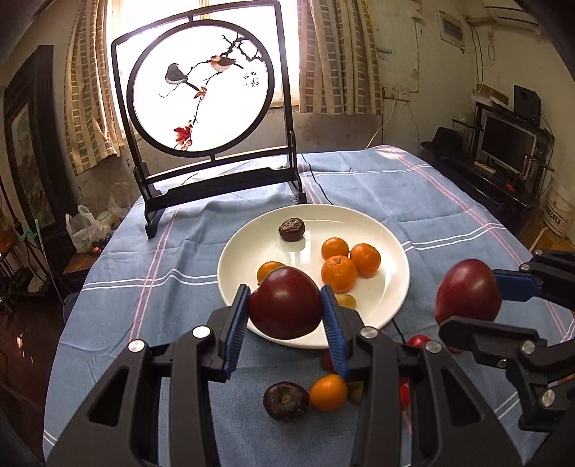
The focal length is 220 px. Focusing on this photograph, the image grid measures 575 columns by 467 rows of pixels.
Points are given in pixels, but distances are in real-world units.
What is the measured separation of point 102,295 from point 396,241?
1.610ft

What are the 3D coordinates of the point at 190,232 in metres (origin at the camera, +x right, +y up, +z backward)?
(-0.177, 0.006, -0.391)

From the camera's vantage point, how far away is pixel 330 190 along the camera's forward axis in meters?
0.49

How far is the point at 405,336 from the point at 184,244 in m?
0.36

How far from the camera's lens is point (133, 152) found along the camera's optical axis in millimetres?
366

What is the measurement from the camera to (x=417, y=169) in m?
0.55

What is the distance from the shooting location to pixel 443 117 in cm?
101.7

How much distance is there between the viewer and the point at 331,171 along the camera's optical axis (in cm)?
57.8

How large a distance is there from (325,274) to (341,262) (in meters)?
0.03

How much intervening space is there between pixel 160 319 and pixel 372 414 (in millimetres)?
274

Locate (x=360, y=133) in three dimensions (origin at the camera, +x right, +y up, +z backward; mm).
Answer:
(427, 575, -1093)

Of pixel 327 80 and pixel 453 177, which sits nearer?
pixel 327 80

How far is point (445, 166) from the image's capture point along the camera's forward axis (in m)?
0.98

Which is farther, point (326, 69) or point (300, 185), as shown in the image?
point (326, 69)

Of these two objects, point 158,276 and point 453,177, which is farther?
point 453,177

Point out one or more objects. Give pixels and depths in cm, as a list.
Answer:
- black-framed bird screen (201, 90): 33.9 cm
- white plate (395, 295): 23.5 cm
- small orange fruit (328, 392): 15.4 cm
- blue striped tablecloth (449, 201): 41.2 cm
- dark round fruit (286, 401): 16.0 cm
- dark red plum (286, 304): 9.7 cm

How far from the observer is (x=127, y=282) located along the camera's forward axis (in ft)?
1.00

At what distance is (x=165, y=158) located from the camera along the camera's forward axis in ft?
3.39
